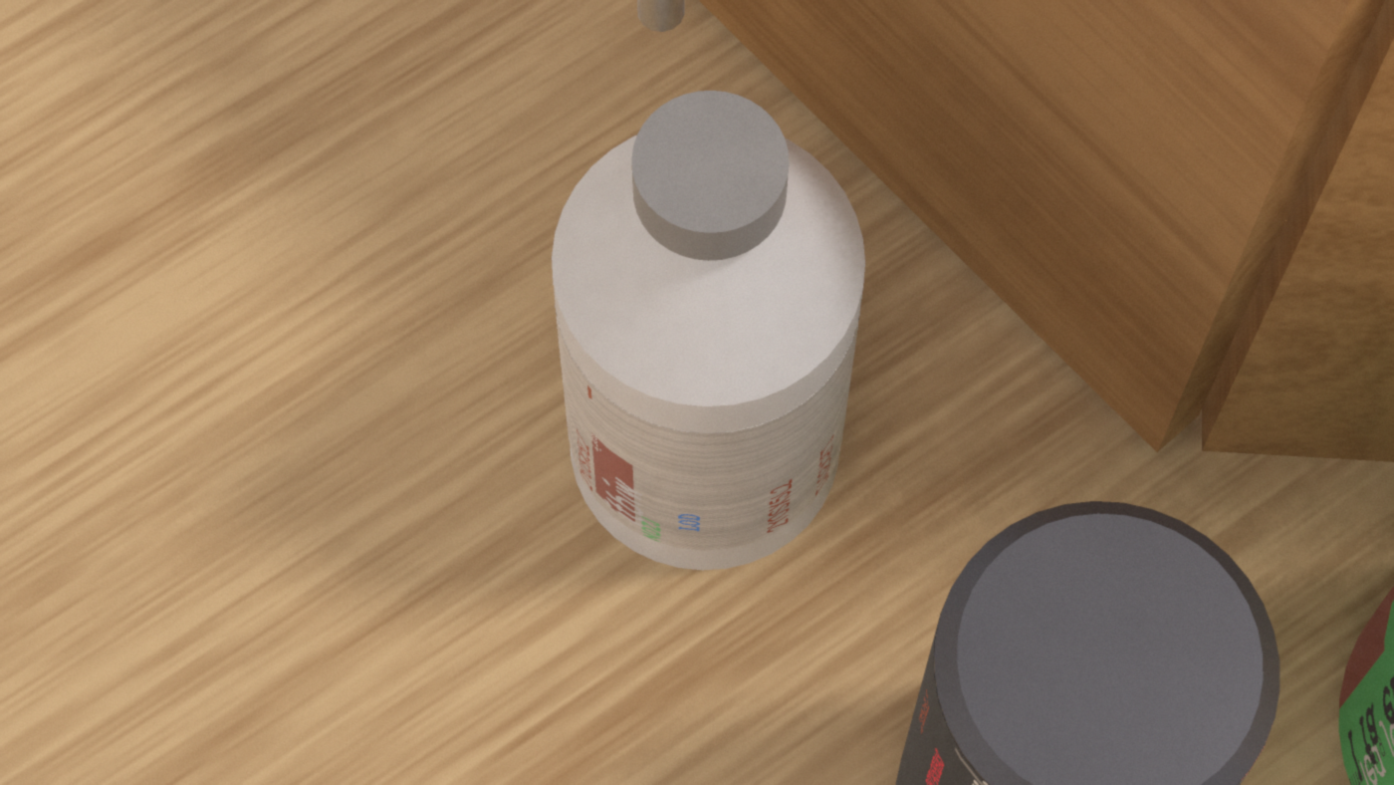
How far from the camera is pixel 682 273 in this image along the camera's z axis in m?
0.584

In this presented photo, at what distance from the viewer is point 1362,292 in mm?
621

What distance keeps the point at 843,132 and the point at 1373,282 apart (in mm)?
162

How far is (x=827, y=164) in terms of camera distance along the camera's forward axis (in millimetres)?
740

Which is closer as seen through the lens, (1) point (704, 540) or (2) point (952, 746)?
(2) point (952, 746)

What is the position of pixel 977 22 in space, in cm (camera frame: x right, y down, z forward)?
(5.9, -7.8, 62.9)

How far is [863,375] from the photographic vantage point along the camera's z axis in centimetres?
71.9

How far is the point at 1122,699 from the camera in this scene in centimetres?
56.4

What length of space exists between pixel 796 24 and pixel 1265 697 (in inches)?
8.73

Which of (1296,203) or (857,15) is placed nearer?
(1296,203)

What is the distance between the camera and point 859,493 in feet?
2.324

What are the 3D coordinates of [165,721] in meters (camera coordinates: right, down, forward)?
(-0.122, 0.075, 0.687)

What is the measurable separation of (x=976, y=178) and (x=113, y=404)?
0.212 metres

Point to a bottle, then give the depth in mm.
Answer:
[707, 333], 591 mm

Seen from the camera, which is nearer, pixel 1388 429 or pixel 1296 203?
pixel 1296 203

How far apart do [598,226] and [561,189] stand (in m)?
0.140

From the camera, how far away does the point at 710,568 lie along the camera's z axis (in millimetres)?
700

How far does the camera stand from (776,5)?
28.08 inches
